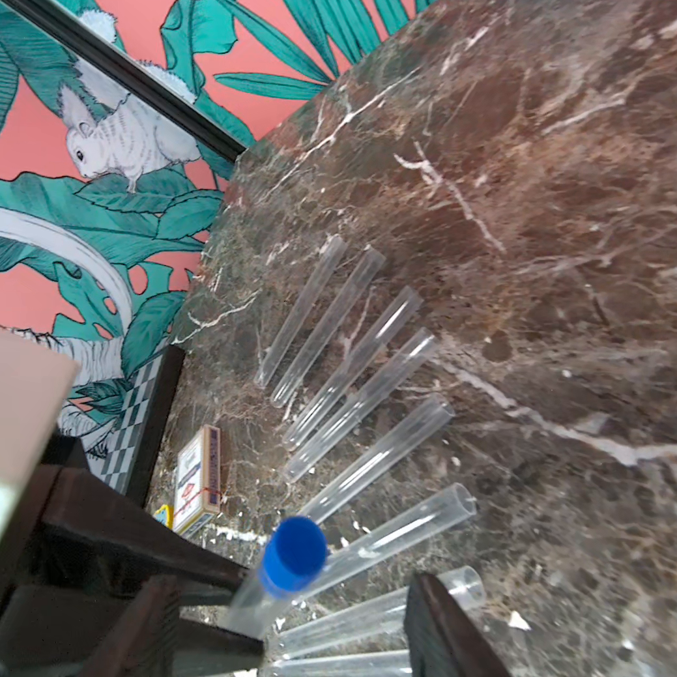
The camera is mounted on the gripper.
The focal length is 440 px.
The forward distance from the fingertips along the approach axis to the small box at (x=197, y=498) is 0.24 metres.
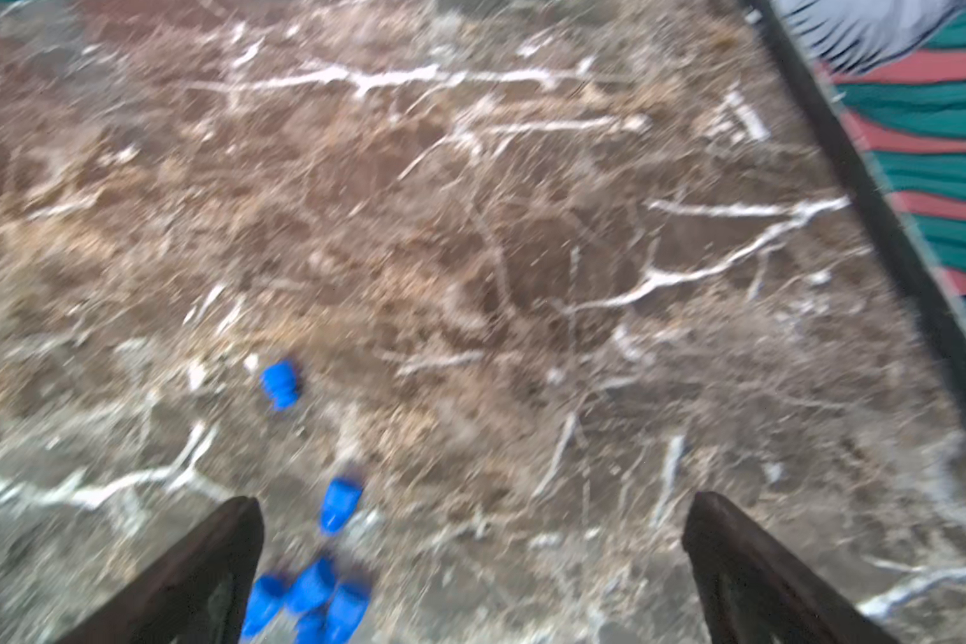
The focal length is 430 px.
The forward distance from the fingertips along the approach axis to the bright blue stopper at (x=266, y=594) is 0.05 metres.
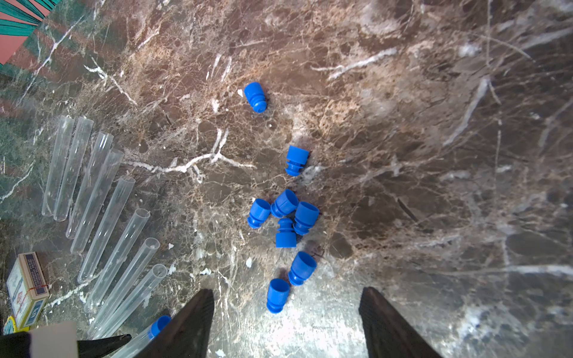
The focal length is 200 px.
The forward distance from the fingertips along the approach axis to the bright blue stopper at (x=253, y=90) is 0.12 metres.
